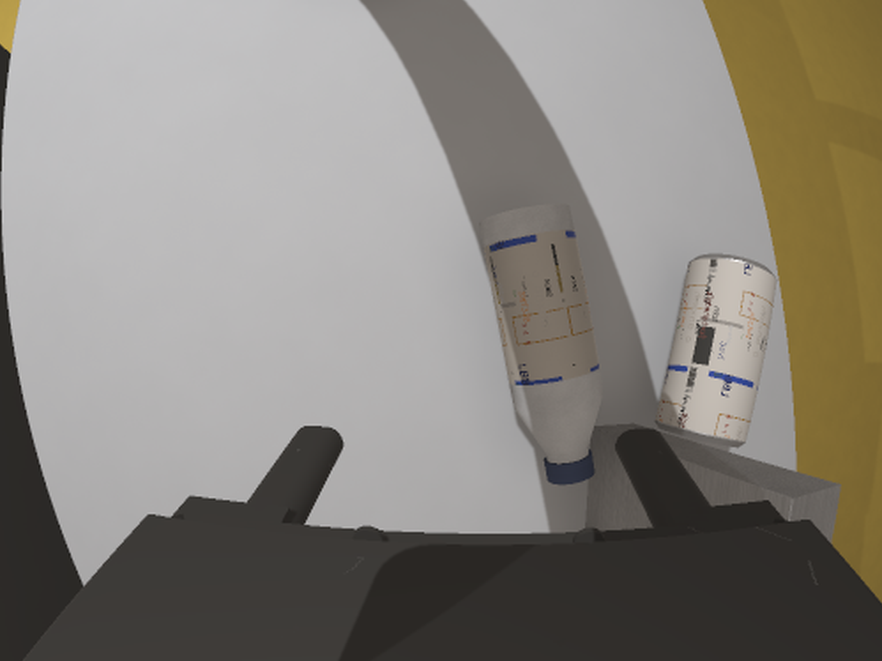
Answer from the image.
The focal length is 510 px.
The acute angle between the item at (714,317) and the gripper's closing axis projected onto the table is 76 degrees.
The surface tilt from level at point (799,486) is 89 degrees.
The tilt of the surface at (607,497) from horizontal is 90 degrees.
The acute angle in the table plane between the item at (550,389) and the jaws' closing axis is 78 degrees.
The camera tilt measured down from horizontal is 79 degrees.
